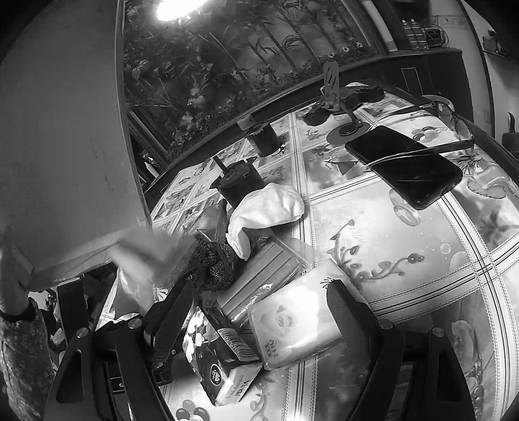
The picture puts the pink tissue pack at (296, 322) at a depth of 12 cm.
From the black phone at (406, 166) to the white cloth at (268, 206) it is 16 cm.
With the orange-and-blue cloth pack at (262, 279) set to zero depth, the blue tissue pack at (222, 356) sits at -6 cm.
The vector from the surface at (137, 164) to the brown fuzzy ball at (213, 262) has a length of 178 cm.
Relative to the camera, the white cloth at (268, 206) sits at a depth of 21 cm.
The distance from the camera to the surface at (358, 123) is 30 cm.
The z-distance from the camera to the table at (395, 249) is 14 cm.
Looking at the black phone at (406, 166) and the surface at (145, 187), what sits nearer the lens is the black phone at (406, 166).
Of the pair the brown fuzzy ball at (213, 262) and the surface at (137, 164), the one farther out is the surface at (137, 164).
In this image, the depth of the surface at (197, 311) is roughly 15 cm.
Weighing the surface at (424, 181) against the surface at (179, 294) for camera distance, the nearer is the surface at (179, 294).
